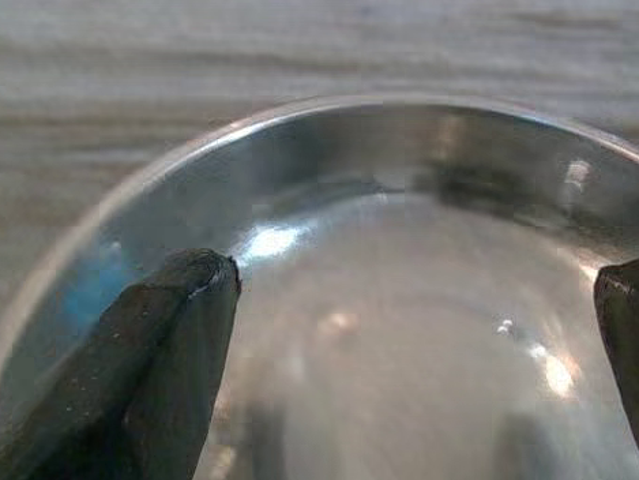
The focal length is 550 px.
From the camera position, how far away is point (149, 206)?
142mm

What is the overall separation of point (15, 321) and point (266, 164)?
0.07 meters

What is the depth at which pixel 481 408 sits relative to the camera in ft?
0.39

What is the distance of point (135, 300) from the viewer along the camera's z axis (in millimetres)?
77

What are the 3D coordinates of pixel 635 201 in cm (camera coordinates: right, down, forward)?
(8.9, -1.1, 14.8)

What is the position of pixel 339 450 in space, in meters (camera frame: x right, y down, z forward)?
(0.004, 0.044, 0.116)

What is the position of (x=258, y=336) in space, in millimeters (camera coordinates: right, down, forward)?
(-15, 23, 133)

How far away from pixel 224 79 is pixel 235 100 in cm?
1.3

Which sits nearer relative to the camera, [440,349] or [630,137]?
[440,349]

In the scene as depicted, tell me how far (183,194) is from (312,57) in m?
0.09

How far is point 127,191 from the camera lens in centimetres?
14.4

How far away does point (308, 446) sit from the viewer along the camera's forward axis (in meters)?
0.12

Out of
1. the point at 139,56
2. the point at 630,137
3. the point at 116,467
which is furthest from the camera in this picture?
the point at 139,56

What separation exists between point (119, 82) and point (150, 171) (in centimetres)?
6.9

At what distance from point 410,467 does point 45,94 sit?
0.554 ft

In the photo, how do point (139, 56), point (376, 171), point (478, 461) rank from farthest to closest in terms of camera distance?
point (139, 56) → point (376, 171) → point (478, 461)

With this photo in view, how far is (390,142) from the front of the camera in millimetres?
154

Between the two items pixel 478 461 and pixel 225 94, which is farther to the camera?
pixel 225 94

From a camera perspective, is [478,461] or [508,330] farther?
[508,330]

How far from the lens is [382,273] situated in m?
0.14

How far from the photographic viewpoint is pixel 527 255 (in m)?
0.15

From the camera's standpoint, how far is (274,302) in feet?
0.45

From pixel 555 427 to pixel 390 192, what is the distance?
7.5 centimetres
